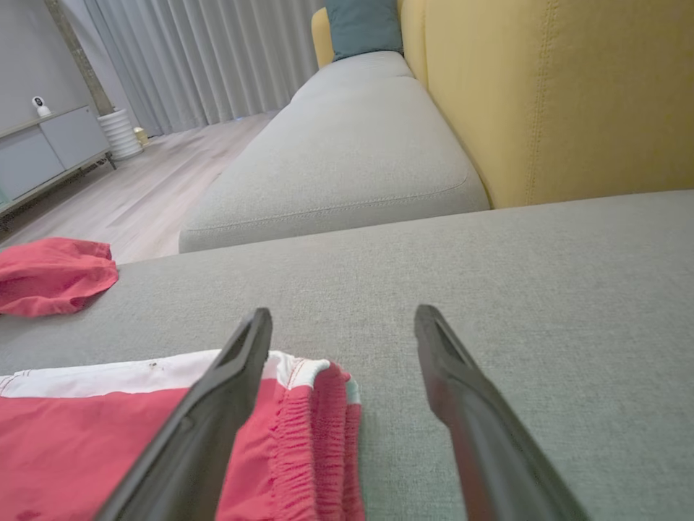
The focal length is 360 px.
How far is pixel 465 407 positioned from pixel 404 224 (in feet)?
1.14

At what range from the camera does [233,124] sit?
136.86 inches

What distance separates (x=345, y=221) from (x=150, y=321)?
336mm

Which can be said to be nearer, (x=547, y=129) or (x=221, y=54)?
(x=547, y=129)

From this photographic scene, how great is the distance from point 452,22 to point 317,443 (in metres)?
0.93

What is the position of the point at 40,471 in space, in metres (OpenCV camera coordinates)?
(-0.190, 0.129, 0.198)

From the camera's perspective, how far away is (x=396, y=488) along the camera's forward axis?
0.17m

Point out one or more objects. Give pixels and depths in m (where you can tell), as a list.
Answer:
- waistband (316, 434)
- yellow backrest (598, 94): 0.423 m

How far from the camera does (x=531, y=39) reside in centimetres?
43.2

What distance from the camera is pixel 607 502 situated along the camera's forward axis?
0.492 ft

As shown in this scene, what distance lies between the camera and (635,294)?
0.25 meters

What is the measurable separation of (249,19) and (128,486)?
396.4 centimetres

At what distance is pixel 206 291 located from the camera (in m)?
0.35

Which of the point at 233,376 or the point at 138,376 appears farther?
the point at 138,376

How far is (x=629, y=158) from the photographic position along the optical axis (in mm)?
455

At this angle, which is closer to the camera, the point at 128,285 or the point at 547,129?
the point at 128,285

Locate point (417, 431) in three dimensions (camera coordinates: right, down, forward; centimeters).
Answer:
(3.9, 9.5, 19.1)

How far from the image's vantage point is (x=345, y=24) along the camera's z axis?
2413 mm
